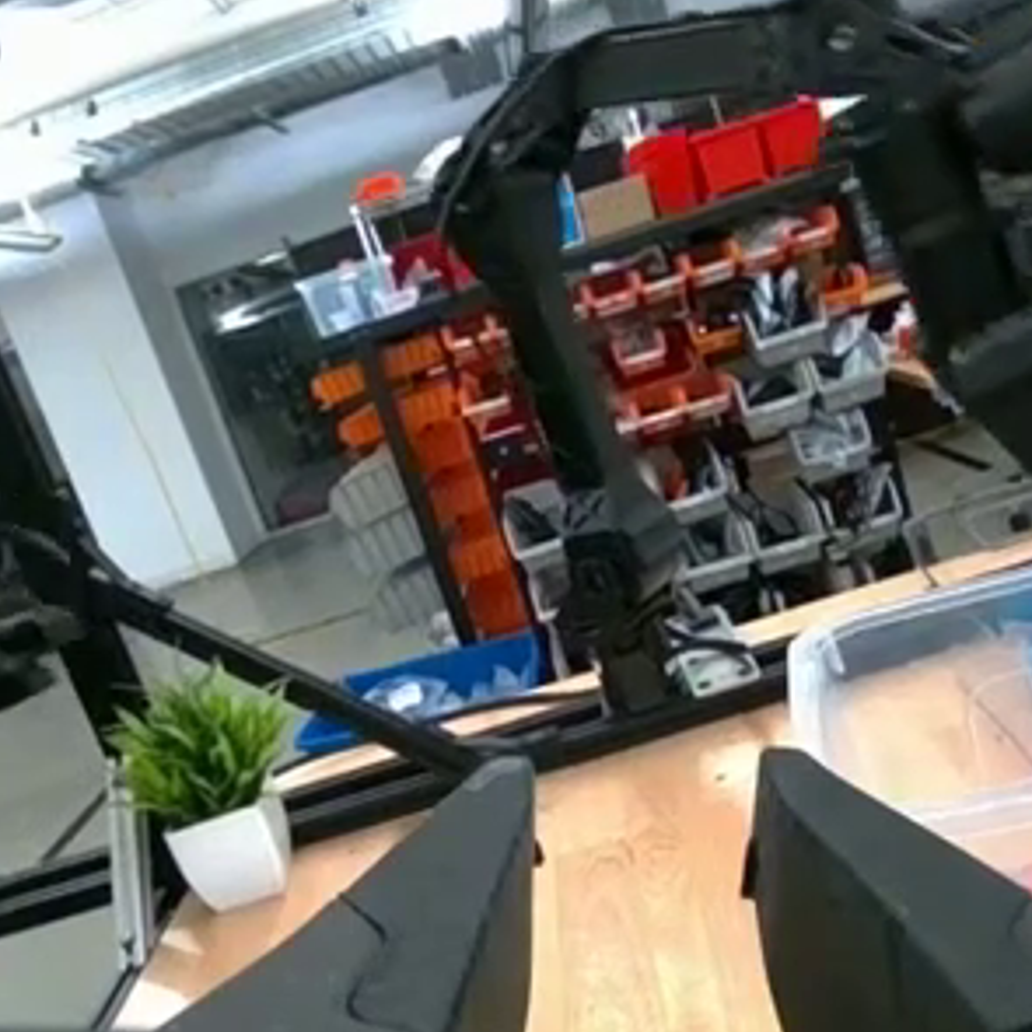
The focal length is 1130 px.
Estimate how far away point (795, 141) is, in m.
2.23
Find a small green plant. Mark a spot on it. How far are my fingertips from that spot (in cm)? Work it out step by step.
Where the fingertips would meet: pixel (632, 796), depth ≈ 10.9 cm
Small green plant: pixel (204, 743), depth ≈ 73.3 cm
Ahead = object depth - fingertip depth = 73.3 - 10.9 = 62.4 cm
Right of the fingertips ≈ -21.7 cm
Down from the fingertips ≈ 7.2 cm
Distance = sqrt(ahead^2 + right^2 + down^2) = sqrt(62.4^2 + (-21.7)^2 + 7.2^2) = 66.5 cm
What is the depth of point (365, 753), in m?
0.91
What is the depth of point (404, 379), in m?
2.70
